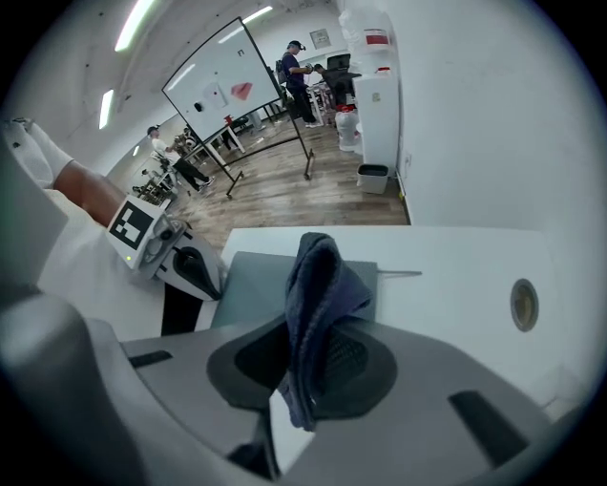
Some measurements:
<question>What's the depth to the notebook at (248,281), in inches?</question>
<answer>7.7 inches.</answer>
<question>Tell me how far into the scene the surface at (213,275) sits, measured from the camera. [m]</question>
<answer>0.191 metres.</answer>
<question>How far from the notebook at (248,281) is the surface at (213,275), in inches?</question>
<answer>2.2 inches.</answer>
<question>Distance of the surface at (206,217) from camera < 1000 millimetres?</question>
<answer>Nope.</answer>
